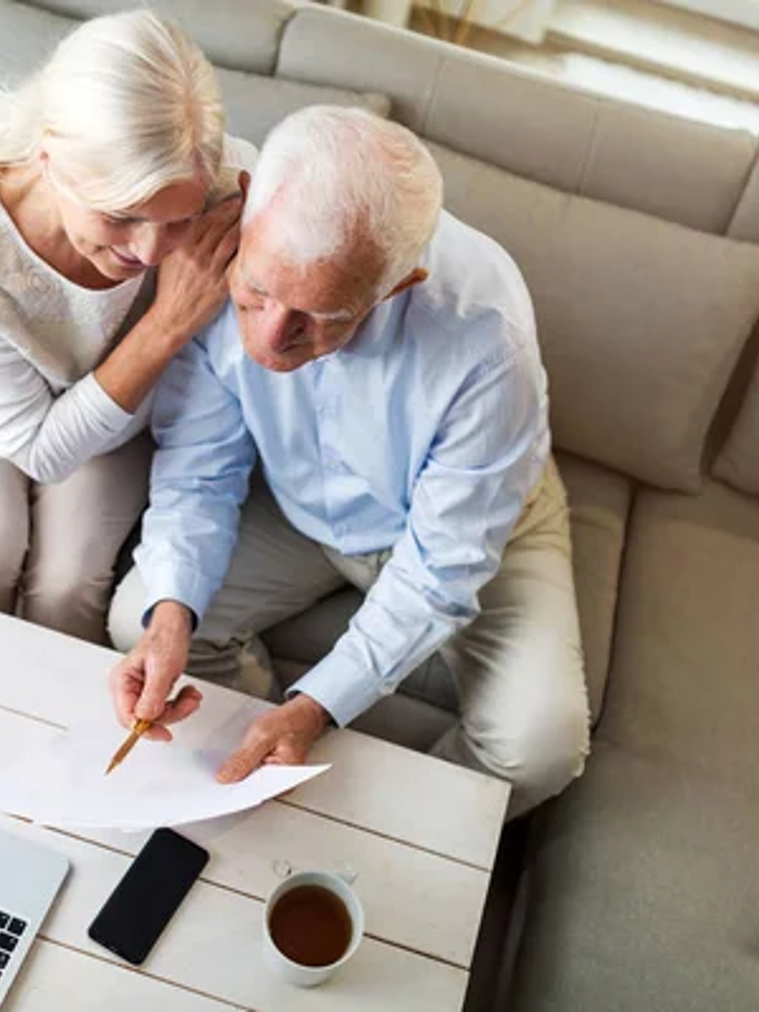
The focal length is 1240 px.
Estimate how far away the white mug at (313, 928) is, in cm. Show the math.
Edge pixels: (313, 870), (313, 987)
Physical span across the line of sight ≈ 12.0 cm
Apparent span = 987 - 870 = 117 px
Depth = focal length * physical span / apparent span = 1240 * 12.0 / 117 = 127.2 cm
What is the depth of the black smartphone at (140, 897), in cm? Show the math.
Edge pixels: (186, 837), (110, 953)
Physical span across the line of sight ≈ 14.7 cm
Apparent span = sqrt((186 - 110)^2 + (953 - 837)^2) = 139 px
Depth = focal length * physical span / apparent span = 1240 * 14.7 / 139 = 131.1 cm
